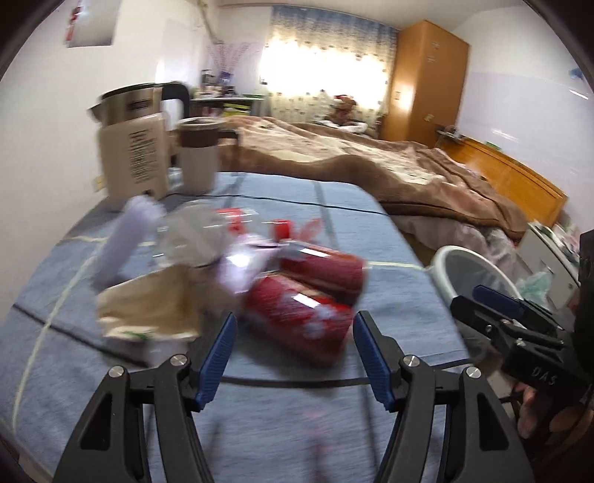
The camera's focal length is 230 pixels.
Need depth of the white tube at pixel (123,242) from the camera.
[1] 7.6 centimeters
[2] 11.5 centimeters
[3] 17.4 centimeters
3

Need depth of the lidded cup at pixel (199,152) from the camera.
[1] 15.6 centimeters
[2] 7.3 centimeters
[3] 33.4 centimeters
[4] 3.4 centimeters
3

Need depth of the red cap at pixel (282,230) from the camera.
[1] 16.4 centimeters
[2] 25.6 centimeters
2

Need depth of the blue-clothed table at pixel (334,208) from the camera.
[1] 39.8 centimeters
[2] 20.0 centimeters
1

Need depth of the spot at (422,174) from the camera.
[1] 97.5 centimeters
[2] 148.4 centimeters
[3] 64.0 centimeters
1

